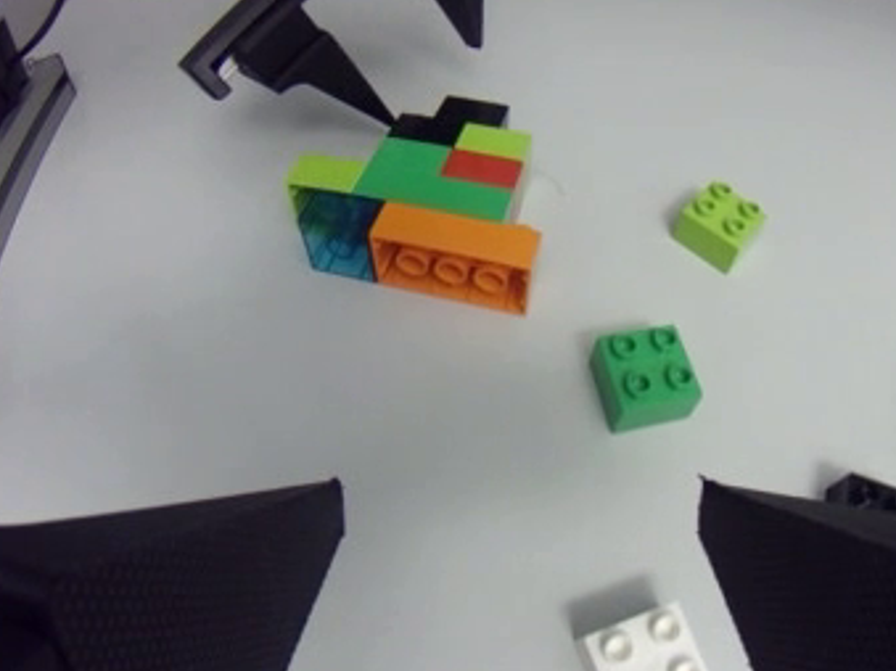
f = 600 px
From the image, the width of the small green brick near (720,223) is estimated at 3cm.
